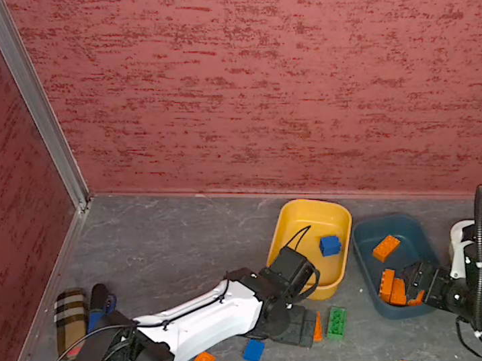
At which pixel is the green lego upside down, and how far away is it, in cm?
(338, 316), 100.3 cm
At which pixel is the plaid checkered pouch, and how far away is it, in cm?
(70, 308), 99.1 cm
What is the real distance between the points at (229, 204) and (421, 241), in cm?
47.9
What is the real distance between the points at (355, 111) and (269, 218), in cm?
32.7
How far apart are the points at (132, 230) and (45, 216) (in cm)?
19.4
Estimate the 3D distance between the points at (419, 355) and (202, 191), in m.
0.676
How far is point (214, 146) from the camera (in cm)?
115.2
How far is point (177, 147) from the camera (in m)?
1.153
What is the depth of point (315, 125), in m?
1.099
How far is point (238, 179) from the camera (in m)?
1.238
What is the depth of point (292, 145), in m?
1.143
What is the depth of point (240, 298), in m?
0.635
